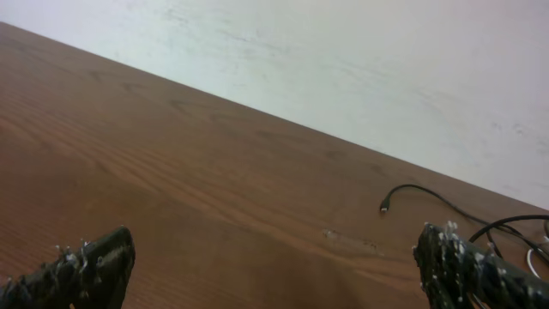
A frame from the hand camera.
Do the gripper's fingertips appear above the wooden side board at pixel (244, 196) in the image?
No.
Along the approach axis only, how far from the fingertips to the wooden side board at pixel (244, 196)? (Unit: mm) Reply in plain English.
251 millimetres in the pointing direction.
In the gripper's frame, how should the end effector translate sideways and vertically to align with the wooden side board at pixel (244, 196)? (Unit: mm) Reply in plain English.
The gripper should go 39 millimetres left and 141 millimetres down.
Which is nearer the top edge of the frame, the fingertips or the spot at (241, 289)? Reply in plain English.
The fingertips are closer to the top edge than the spot at (241, 289).
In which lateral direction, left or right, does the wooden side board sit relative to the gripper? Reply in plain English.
I'd say left.
